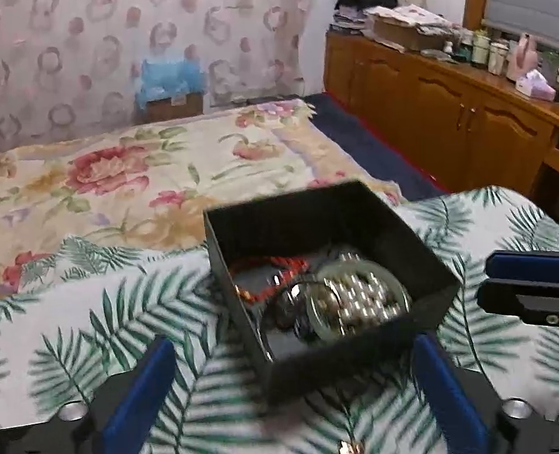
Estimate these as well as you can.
* **range to the point at [229, 66]:** 1.9 meters
* **camera-to-point at [153, 266] distance:** 0.3 meters
* **viewer distance to the point at [338, 108]:** 1.4 meters
* **estimated 3D distance, the point at [475, 109] to the point at [7, 103]:** 2.3 meters
* **viewer distance to the point at [55, 125]:** 1.6 meters
* **the point at [475, 109] z-depth:** 1.2 meters
* **the point at [77, 40] to the point at [153, 266] straight line:** 1.8 meters
